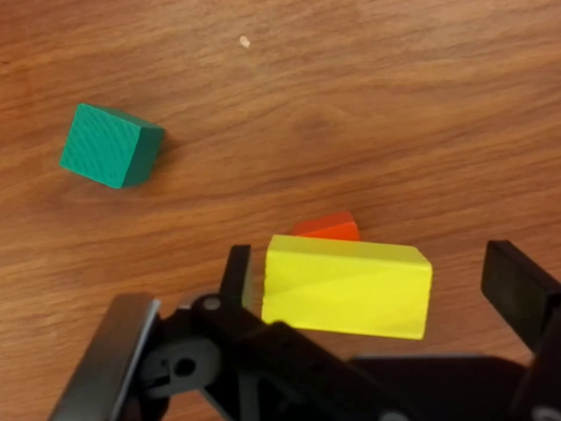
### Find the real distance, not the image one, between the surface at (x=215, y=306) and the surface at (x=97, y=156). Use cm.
Looks like 11.8 cm.

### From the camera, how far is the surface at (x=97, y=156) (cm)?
Approximately 19.7 cm.

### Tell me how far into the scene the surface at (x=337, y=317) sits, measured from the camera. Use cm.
Roughly 16.3 cm from the viewpoint.

